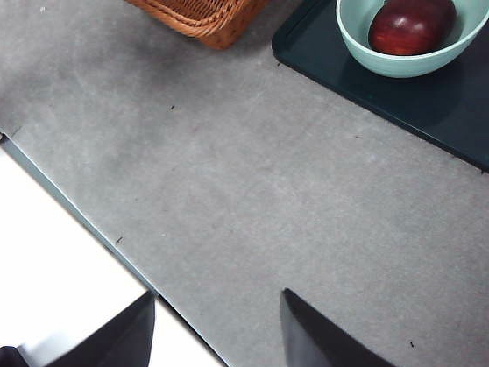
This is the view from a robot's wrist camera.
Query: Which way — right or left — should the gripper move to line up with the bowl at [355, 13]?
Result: right
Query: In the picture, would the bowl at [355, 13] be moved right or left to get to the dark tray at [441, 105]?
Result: right
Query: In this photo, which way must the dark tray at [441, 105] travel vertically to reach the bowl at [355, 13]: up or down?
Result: up
